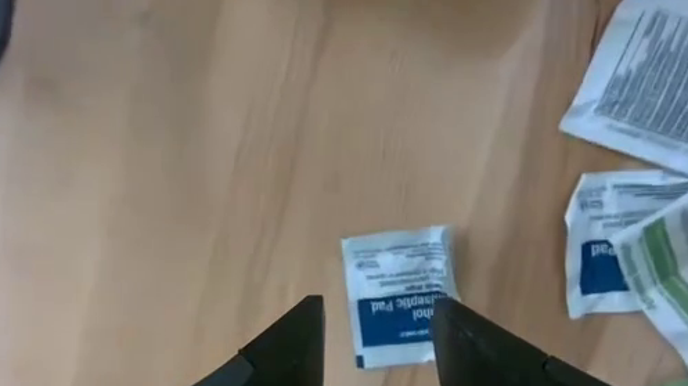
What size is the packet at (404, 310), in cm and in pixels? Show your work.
Physical span: about 4.9 cm
Edges: (395, 232), (410, 362)
Span in the image = sqrt((410 - 395)^2 + (362 - 232)^2) = 131 px
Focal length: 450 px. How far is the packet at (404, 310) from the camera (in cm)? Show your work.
Depth = focal length * physical span / span in the image = 450 * 4.9 / 131 = 16.8 cm
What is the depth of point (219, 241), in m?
0.173
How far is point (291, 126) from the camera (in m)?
0.165
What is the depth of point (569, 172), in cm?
15.2
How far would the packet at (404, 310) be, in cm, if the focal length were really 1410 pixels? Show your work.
Depth = focal length * physical span / span in the image = 1410 * 4.9 / 131 = 52.7 cm
